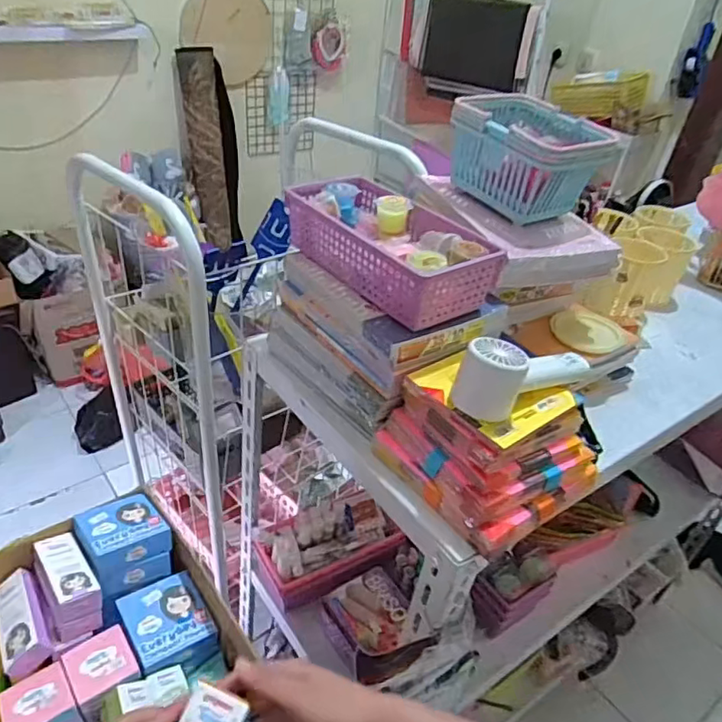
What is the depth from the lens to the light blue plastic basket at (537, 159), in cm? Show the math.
Edges: (450, 153), (621, 153)
Real span across the view: about 19.8 cm
Apparent span = 621 - 450 = 171 px
Focal length: about 590 px
Distance = focal length * real span / apparent span = 590 * 19.8 / 171 = 68.3 cm
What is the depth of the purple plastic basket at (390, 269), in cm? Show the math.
Edges: (284, 196), (486, 301)
Real span across the view: about 25.0 cm
Apparent span = sqrt((486 - 284)^2 + (301 - 196)^2) = 228 px
Distance = focal length * real span / apparent span = 590 * 25.0 / 228 = 64.7 cm
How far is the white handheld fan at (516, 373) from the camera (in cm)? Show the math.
Edges: (464, 352), (584, 376)
Real span across the view: about 11.4 cm
Apparent span = sqrt((584 - 464)^2 + (376 - 352)^2) = 122 px
Distance = focal length * real span / apparent span = 590 * 11.4 / 122 = 55.1 cm
